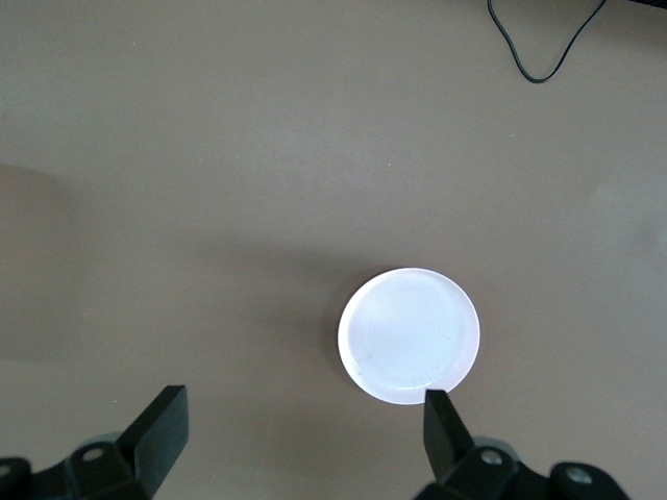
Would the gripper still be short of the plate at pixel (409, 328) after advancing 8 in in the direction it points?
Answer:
yes
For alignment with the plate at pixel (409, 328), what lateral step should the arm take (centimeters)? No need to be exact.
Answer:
The lateral move that lines the hand up with the plate at pixel (409, 328) is 11 cm to the right.
